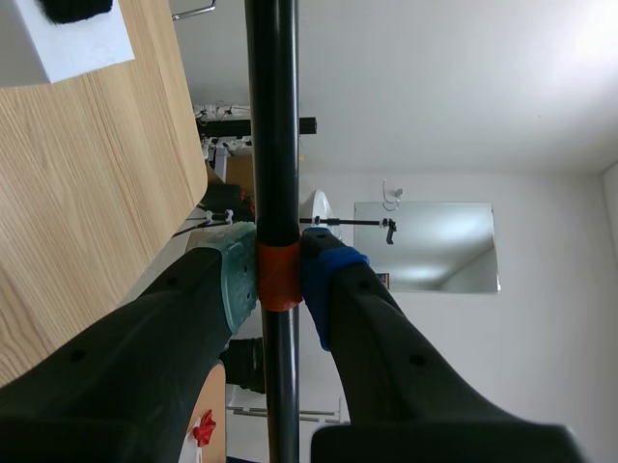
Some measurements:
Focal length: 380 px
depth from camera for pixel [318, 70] Approximately 180.7 cm.
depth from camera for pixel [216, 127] Approximately 197.3 cm.
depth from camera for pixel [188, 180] Approximately 61.8 cm.
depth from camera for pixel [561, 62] Approximately 161.7 cm.
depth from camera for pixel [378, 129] Approximately 225.7 cm.
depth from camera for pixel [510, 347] Approximately 239.1 cm.
